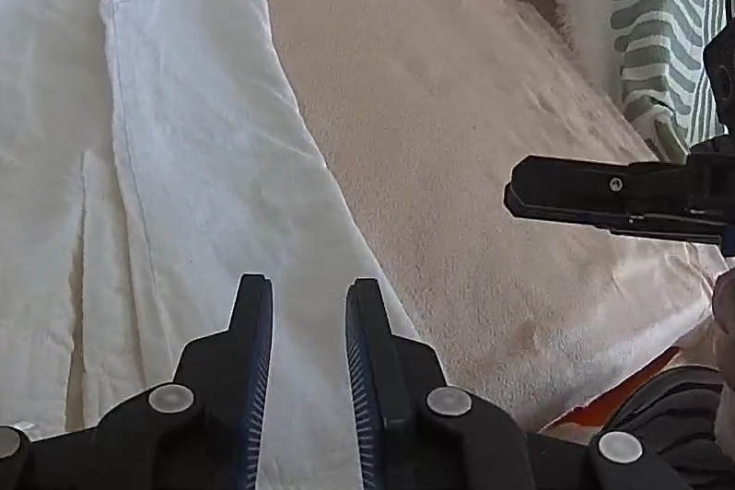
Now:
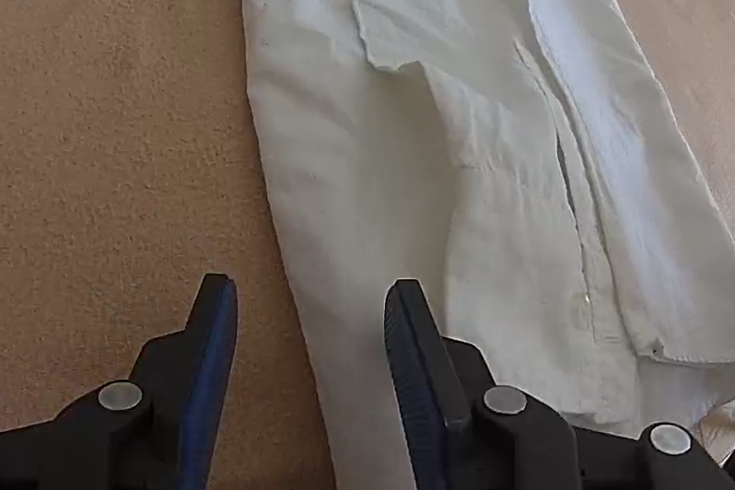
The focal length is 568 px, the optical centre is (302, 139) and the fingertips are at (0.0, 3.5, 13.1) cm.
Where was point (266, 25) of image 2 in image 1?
out of view
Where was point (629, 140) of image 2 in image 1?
[272, 239]
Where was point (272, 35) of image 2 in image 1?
out of view
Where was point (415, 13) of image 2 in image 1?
out of view
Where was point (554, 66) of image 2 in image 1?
[125, 174]
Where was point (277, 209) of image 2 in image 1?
out of view
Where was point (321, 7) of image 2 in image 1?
out of view
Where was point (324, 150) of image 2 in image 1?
out of view
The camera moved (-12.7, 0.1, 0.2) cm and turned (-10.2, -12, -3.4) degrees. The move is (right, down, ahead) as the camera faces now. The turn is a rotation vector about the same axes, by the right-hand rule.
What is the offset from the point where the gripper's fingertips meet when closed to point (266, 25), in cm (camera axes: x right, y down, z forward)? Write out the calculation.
In image 1: out of view, so can't triangulate
Depth by eye ≈ 19.1 cm
Right of the camera = (x - centre x) × depth / focal length = (266 - 302) × 19.1 / 568 = -1.2 cm
Down from the camera = (y - centre y) × depth / focal length = (25 - 139) × 19.1 / 568 = -3.8 cm
Offset = (right, down, depth) - fingertips = (-1.2, -3.8, 19.1) - (0.0, 3.5, 13.1) = (-1.2, -7.3, 6.0) cm
Between the fingers? no
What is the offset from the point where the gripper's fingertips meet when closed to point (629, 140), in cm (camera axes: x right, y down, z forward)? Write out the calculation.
In image 1: (272, 239)
Lens distortion: too large to triangulate
Depth by eye ≈ 24.4 cm
Right of the camera ≈ 15.9 cm
Down from the camera ≈ 0.0 cm
Offset = (right, down, depth) - fingertips = (15.9, 0.0, 24.4) - (0.0, 3.5, 13.1) = (15.9, -3.5, 11.3) cm
Between the fingers? no
